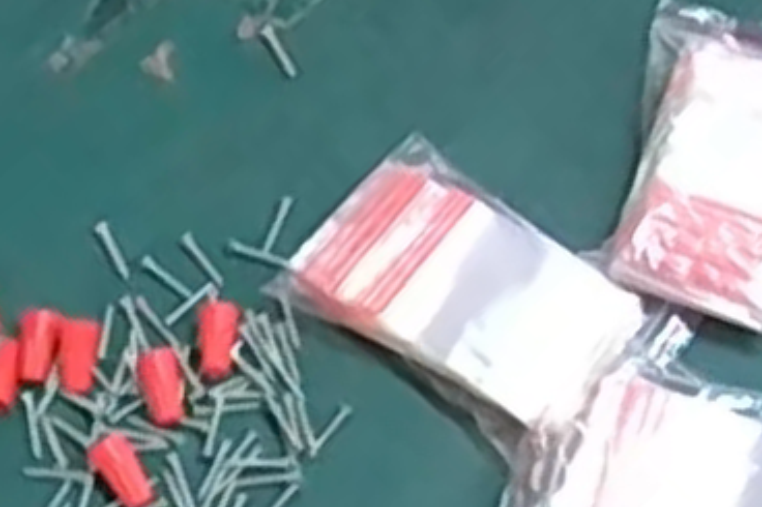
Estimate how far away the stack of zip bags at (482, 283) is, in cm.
44.6
